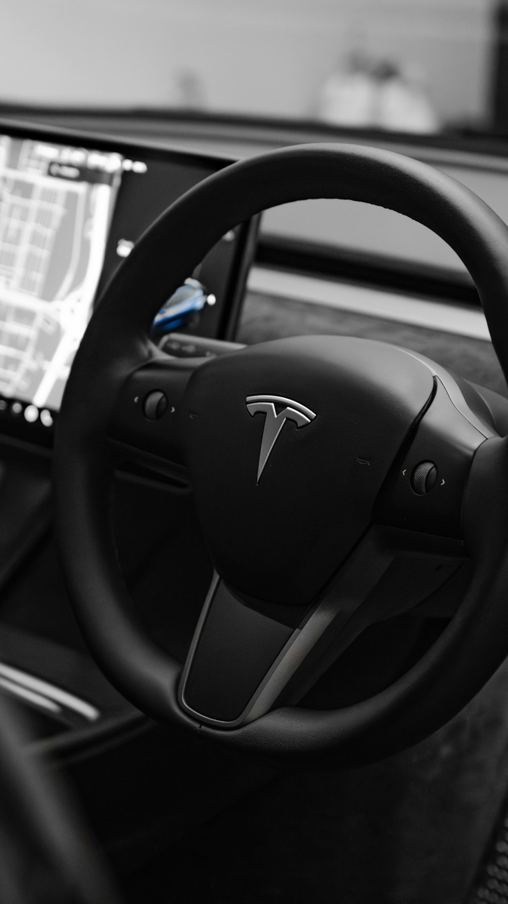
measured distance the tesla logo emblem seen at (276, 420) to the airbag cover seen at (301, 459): 29 mm
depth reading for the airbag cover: 845 mm
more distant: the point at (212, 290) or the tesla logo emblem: the point at (212, 290)
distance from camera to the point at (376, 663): 980 mm
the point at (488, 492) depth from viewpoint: 784 mm
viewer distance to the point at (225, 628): 884 mm
